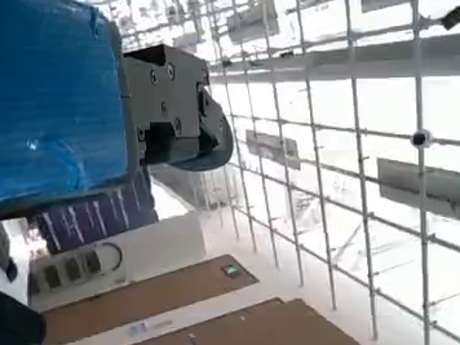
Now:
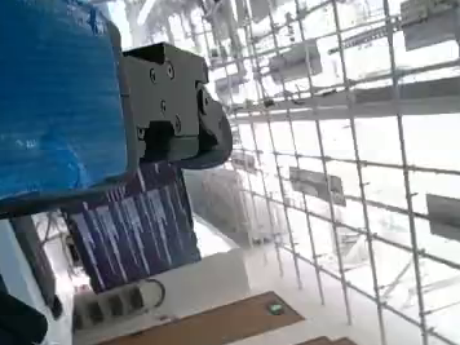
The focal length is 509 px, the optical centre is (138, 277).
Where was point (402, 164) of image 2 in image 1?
[355, 128]
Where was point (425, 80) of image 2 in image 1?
[379, 43]
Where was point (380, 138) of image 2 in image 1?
[334, 102]
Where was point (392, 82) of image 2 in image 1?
[347, 44]
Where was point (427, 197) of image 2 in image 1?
[377, 160]
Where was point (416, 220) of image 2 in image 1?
[367, 183]
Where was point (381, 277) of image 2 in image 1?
[333, 239]
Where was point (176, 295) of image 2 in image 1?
[133, 258]
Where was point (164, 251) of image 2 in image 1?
[121, 212]
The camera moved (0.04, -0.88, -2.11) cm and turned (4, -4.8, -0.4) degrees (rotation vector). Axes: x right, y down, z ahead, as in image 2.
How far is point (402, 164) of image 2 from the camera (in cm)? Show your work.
Match in image 1: (355, 128)
Lens distortion: small
Corrected for the turn = (355, 128) rotated by (-4, 4.8, 0.4) degrees = (404, 162)
Parallax in x = 404 - 402 = 2 px, too small to triangulate
Depth by eye: about 350.0 cm
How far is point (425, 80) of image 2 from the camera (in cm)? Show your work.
Match in image 1: (379, 43)
Lens distortion: small
Corrected for the turn = (379, 43) rotated by (-4, 4.8, 0.4) degrees = (427, 77)
Parallax in y = 77 - 80 = -3 px, too small to triangulate
Depth by eye: about 302.0 cm
